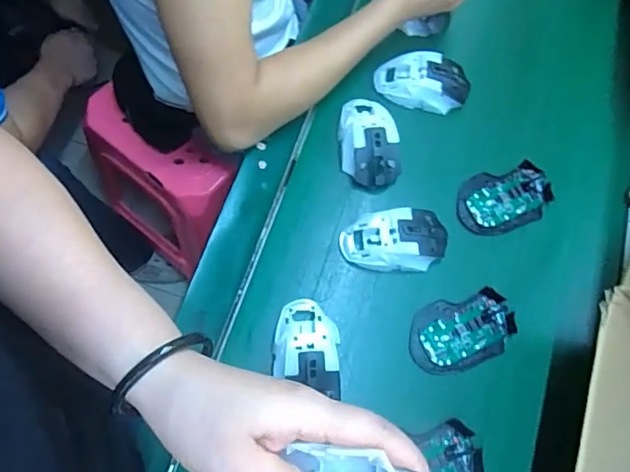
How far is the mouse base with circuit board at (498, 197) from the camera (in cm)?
61.4
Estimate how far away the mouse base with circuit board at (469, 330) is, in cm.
55.6
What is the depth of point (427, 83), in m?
0.629
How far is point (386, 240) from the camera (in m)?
0.556
